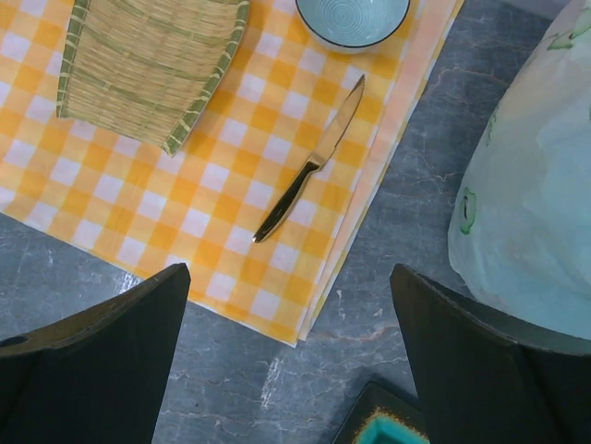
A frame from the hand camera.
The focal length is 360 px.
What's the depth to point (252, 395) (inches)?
Approximately 15 in.
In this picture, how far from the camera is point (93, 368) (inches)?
The depth is 3 in.
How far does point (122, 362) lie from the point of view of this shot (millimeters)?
Roughly 93 mm.
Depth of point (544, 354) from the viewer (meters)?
0.06 m from the camera.
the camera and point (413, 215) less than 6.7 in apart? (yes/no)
No
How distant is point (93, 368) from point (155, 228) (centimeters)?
About 32 cm.
